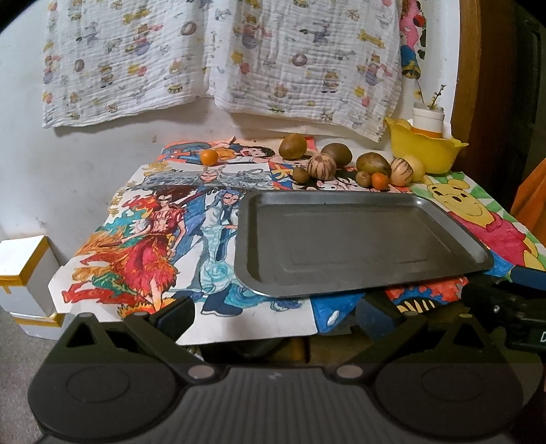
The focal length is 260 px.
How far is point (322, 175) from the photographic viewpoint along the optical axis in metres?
0.41

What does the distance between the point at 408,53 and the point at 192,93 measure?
565mm

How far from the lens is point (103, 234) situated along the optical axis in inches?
10.77

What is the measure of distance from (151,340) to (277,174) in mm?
395

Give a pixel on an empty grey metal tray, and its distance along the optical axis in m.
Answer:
(358,280), 0.209 m

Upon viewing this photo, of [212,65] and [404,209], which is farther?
[212,65]

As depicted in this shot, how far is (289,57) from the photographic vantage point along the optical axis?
0.46m

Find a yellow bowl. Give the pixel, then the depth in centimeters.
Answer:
(423, 154), 47.0 centimeters

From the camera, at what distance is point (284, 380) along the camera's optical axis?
5.5 centimetres

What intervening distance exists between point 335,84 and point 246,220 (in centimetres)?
44.1

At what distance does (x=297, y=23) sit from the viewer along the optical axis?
0.41 metres

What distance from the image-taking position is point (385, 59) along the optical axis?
457 millimetres

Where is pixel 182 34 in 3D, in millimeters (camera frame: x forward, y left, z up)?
(389, 203, 437)

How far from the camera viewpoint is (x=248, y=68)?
44.6cm

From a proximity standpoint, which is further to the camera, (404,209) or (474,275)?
(404,209)

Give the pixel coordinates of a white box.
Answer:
(24, 273)

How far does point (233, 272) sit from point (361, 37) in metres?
0.60

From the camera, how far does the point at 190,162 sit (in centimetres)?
47.0

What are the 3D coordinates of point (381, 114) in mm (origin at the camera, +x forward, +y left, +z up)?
(550, -269, 312)

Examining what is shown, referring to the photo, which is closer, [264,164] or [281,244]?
[281,244]

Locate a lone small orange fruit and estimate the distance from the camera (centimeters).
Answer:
[209,157], 45.7 centimeters
